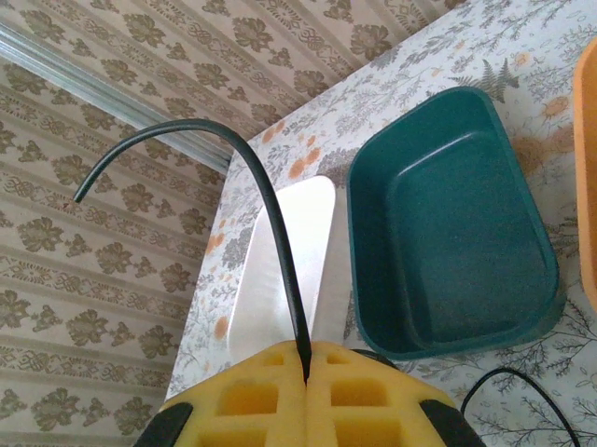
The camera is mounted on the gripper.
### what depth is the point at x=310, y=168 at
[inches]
23.8 in

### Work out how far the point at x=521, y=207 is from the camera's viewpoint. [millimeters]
317 mm

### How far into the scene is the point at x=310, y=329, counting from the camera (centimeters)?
36.7 cm

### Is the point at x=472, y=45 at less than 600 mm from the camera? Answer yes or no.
Yes

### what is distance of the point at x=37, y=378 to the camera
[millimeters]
621 mm

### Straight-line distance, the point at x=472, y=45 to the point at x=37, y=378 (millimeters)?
841 mm

